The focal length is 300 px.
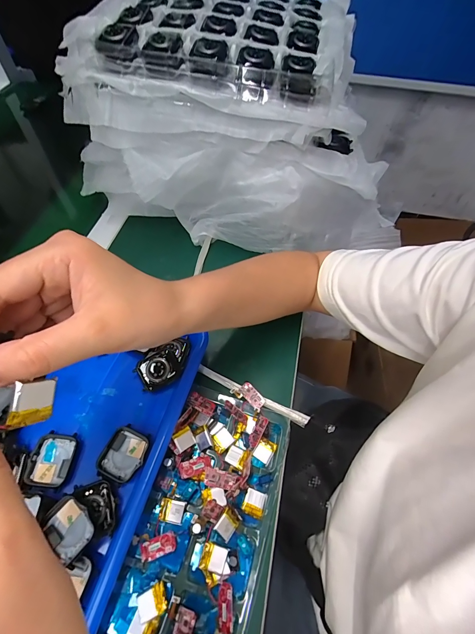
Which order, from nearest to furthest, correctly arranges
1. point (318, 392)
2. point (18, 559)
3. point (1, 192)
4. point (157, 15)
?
point (18, 559)
point (157, 15)
point (318, 392)
point (1, 192)

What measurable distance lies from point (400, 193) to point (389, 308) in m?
1.073

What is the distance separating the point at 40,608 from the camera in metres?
0.089

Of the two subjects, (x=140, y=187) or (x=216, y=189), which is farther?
(x=216, y=189)

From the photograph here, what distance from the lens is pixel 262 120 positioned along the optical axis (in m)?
0.328

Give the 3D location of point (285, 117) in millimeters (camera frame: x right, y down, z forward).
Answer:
(51, -210, 321)

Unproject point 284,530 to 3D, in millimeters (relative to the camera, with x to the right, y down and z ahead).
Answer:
(59, 271, 388)

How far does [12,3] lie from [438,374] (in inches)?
45.28

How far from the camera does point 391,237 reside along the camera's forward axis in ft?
1.320

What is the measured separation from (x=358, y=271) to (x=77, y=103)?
0.347 meters

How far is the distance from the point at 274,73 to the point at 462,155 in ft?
3.184

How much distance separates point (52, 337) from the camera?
0.140m

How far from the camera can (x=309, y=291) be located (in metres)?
0.326

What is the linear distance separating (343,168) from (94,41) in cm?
29.4

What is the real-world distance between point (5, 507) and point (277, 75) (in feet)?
1.261

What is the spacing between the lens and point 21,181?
1.512 metres

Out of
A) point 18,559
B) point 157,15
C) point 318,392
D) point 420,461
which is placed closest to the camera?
point 18,559

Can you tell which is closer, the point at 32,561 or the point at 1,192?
the point at 32,561

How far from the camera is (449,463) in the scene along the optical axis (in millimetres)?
213

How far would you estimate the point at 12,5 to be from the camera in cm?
72.2

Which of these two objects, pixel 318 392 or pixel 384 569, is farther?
pixel 318 392

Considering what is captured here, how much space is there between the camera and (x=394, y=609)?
0.669 ft

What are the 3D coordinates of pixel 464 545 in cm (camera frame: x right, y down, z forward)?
(13.8, 13.9, 18.6)
